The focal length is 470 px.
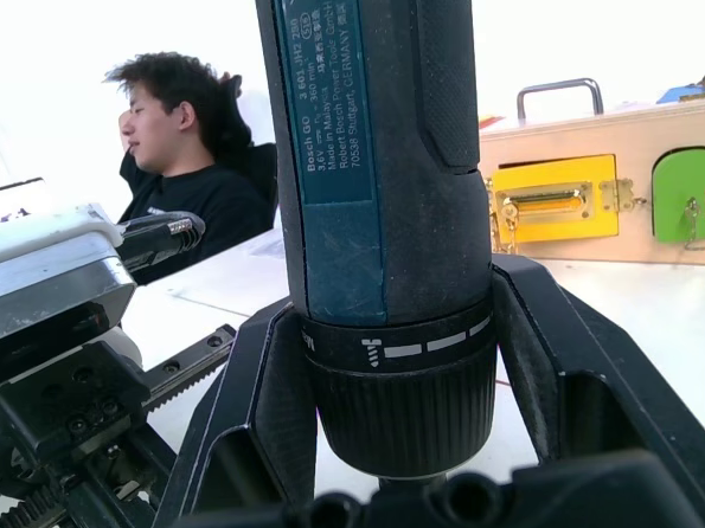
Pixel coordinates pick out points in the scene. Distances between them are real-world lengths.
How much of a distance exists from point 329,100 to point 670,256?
366 millimetres

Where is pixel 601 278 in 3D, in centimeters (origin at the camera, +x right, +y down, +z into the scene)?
(18.9, 1.1, 35.0)

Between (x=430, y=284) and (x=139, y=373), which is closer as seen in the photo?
(x=430, y=284)

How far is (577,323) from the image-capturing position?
0.217 feet

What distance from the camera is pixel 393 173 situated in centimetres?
7.0

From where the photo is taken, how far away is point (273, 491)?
65mm

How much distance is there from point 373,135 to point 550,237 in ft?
1.124

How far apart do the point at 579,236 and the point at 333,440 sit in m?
0.333

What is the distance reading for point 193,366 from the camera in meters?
0.157

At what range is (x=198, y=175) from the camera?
0.892 metres

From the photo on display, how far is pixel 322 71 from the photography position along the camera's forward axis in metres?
0.068

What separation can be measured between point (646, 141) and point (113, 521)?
14.39 inches

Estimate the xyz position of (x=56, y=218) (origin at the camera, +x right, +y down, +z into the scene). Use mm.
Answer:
(-68, -10, 105)

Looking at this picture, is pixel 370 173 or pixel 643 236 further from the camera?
pixel 643 236

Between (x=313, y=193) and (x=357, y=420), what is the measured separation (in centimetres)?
4.1

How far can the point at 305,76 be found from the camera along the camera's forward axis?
0.069 meters

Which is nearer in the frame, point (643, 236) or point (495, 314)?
point (495, 314)

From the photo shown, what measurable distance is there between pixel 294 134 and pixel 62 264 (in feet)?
0.218

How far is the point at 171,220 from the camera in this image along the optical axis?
143 mm

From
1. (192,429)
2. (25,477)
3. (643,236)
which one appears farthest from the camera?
(643,236)

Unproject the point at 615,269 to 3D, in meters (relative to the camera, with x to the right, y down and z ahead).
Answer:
(0.208, 0.004, 0.365)

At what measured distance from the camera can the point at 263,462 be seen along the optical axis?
6.3 cm

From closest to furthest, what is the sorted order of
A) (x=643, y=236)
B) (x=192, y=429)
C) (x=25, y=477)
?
1. (x=192, y=429)
2. (x=25, y=477)
3. (x=643, y=236)
